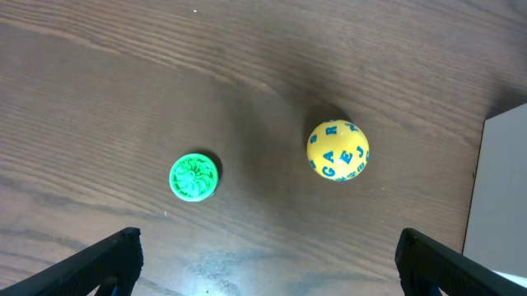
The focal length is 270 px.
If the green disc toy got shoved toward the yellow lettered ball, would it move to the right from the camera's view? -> Yes
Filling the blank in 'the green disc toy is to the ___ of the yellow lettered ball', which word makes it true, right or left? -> Left
